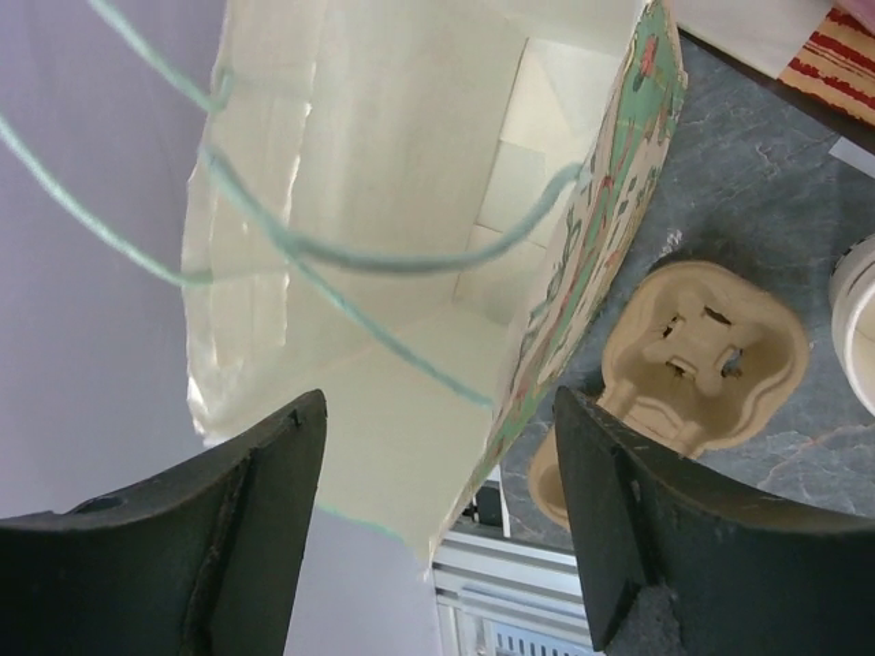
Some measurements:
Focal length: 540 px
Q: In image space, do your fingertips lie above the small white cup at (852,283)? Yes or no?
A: No.
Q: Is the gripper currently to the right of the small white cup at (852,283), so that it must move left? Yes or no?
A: no
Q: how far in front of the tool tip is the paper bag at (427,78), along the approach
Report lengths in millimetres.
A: Close to 210 millimetres.
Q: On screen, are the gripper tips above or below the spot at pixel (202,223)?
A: In the image, the gripper tips are below the spot at pixel (202,223).
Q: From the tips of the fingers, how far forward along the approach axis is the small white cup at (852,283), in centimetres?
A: Around 7.5 centimetres to go.
